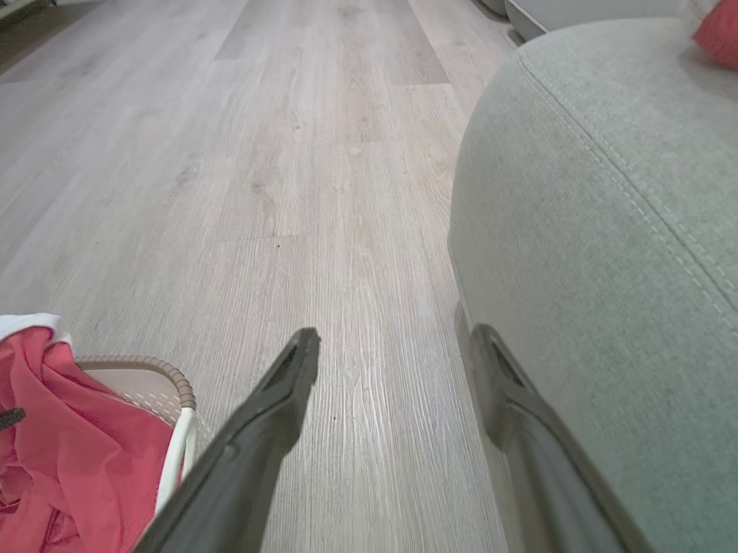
Operator: The seat at (x=668, y=230) vs the spot at (x=562, y=381): is the first one nearer the camera?
Robot: yes
Operator: The spot at (x=665, y=491) vs the spot at (x=377, y=86): is the first one nearer the camera?
Robot: yes
Operator: The spot at (x=417, y=335) vs the spot at (x=337, y=168): is the first one nearer the camera?
Robot: yes
Operator: The spot at (x=168, y=307) vs the spot at (x=339, y=405): is the first one nearer the camera?
Robot: no
Operator: What is the Euclidean distance between the spot at (x=562, y=381) and the spot at (x=665, y=491)?
Robot: approximately 0.077 m
Operator: How distant is the seat at (x=668, y=230) from the spot at (x=339, y=405)?
Robot: approximately 0.407 m
